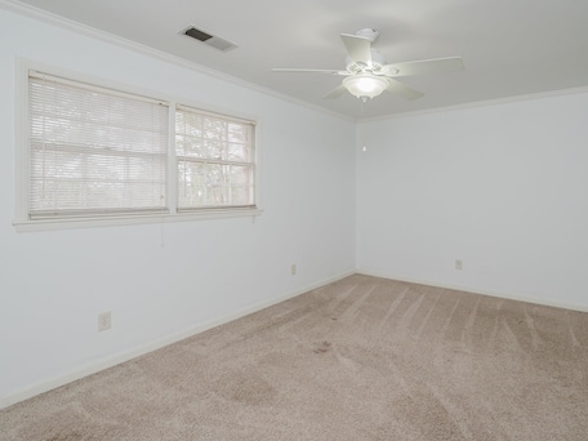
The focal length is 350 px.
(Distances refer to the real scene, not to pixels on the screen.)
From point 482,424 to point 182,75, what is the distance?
3500mm

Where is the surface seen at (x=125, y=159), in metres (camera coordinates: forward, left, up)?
(2.92, 1.32, 0.50)

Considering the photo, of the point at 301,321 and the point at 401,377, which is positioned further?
the point at 301,321

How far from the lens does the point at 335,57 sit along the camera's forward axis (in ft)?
9.38

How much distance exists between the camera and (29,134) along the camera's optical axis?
2.45 meters

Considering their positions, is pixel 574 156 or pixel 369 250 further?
pixel 369 250

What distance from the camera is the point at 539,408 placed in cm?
209

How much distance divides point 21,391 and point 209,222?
1744mm

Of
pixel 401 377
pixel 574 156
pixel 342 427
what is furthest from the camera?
pixel 574 156

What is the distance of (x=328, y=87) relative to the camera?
3.76 metres

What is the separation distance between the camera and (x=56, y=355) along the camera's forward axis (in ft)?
8.74

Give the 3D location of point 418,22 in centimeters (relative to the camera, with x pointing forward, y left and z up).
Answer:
(222, -86, 136)

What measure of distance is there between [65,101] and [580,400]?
13.2 ft

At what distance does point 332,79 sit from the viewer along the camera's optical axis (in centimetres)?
353

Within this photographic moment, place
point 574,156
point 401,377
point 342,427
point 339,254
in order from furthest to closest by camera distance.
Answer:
point 339,254, point 574,156, point 401,377, point 342,427

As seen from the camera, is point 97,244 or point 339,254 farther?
point 339,254

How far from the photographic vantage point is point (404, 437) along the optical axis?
6.35 ft

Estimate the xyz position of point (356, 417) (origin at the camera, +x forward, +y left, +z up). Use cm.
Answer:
(214, -39, -118)

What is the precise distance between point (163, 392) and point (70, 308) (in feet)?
2.95

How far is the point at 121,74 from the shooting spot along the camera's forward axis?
9.32 feet

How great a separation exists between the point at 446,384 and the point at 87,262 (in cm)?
274

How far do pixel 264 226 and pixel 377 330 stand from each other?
1682 mm

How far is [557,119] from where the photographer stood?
3694 millimetres
